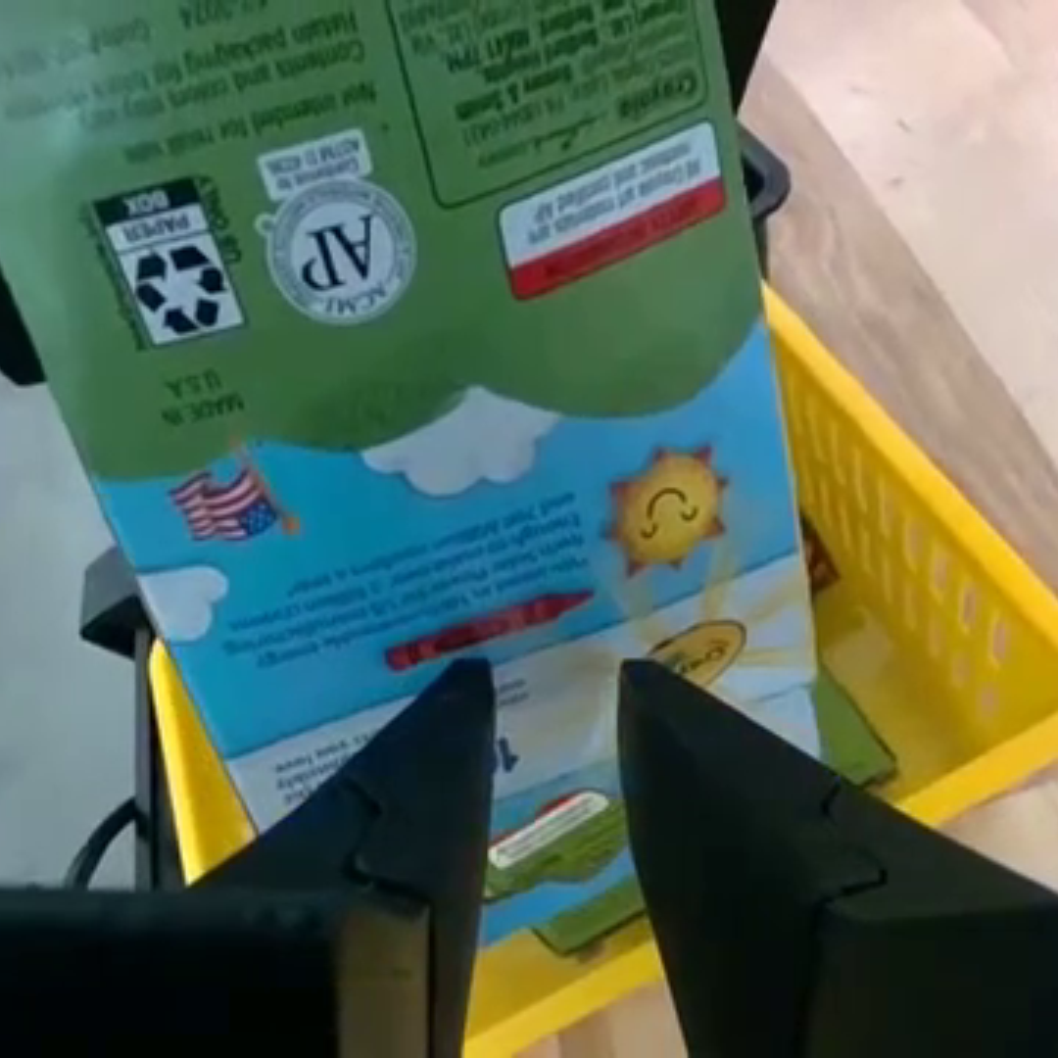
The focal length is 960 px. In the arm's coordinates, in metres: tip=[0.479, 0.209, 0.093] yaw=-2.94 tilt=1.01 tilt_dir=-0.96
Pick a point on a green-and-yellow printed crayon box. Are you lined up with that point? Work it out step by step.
Green-and-yellow printed crayon box: pixel (368, 230)
Going straight down, the gripper lands at: (555, 696)
Offset right in the image ≈ 0.008 m (as if seen from straight overhead; perspective puts the point's pixel left of the landing spot)
Offset up in the image ≈ 0.025 m
Image right, in the arm's axes = (cos(yaw), sin(yaw)) = (cos(-2.94), sin(-2.94)) = (-0.980, -0.200)
Image up, in the arm's axes = (-sin(yaw), cos(yaw)) = (0.200, -0.980)
Move = offset right × image right + offset up × image up = 0.008 × (-0.980, -0.200) + 0.025 × (0.200, -0.980) = (-0.003, -0.026) m
Target = tip + move = (0.479, 0.209) + (-0.003, -0.026) = (0.476, 0.183) m
Length of the move = √((-0.003)² + (-0.026)²) = 0.026 m
Lined up (within 0.02 m)? 0.026 ≥ 0.02, so no
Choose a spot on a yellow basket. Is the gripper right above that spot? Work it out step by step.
Yellow basket: pixel (977, 674)
Going straight down, the gripper lands at: (555, 696)
Offset right in the image ≈ 0.040 m
Offset up in the image ≈ 0.018 m
Image right, in the arm's axes = (cos(yaw), sin(yaw)) = (cos(-2.94), sin(-2.94)) = (-0.980, -0.200)
Image up, in the arm's axes = (-sin(yaw), cos(yaw)) = (0.200, -0.980)
Move = offset right × image right + offset up × image up = 0.040 × (-0.980, -0.200) + 0.018 × (0.200, -0.980) = (-0.036, -0.026) m
Target = tip + move = (0.479, 0.209) + (-0.036, -0.026) = (0.443, 0.183) m
Length of the move = √((-0.036)² + (-0.026)²) = 0.044 m
Lined up (within 0.02 m)? 0.044 ≥ 0.02, so no
